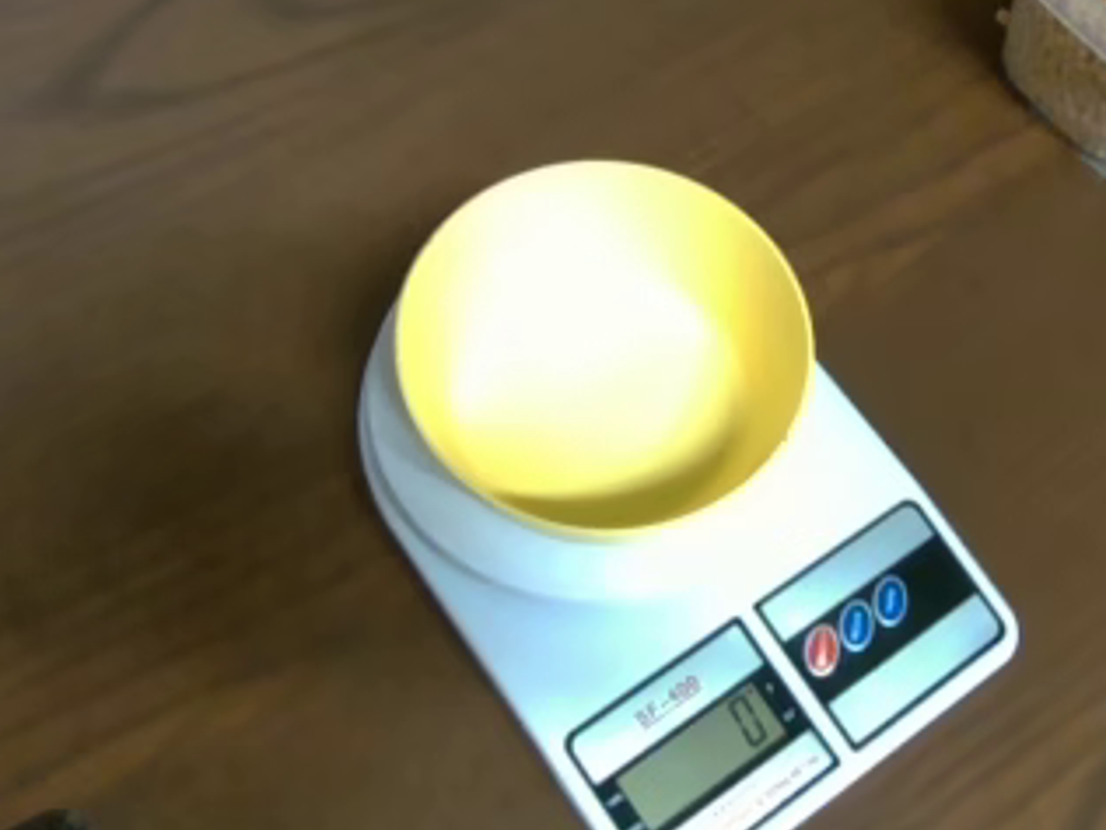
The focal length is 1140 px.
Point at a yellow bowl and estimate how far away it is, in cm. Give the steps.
Pixel: (603, 313)
Endpoints: (462, 205), (740, 483)
Size in pixels = √((740 - 462)² + (483 - 205)²) = 393 px
True size ≈ 11.8 cm
Depth = focal length · true size / size in pixels = 1140 · 11.8 / 393 = 34.2 cm
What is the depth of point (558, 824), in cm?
35.2
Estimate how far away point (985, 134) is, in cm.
47.4
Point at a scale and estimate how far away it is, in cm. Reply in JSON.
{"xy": [726, 656], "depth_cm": 35.6}
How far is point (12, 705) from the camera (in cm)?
34.9
